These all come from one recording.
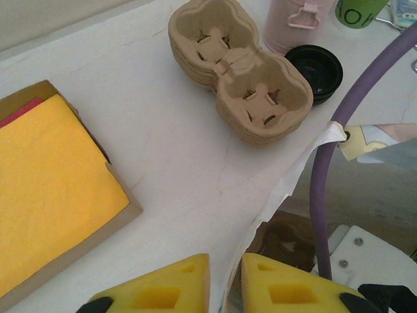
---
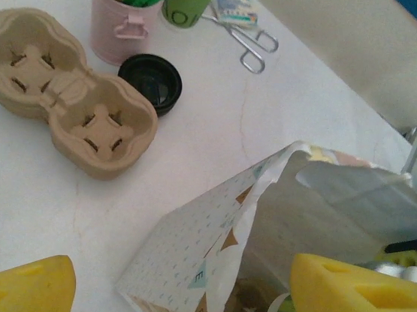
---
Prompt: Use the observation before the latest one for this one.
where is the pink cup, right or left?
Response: right

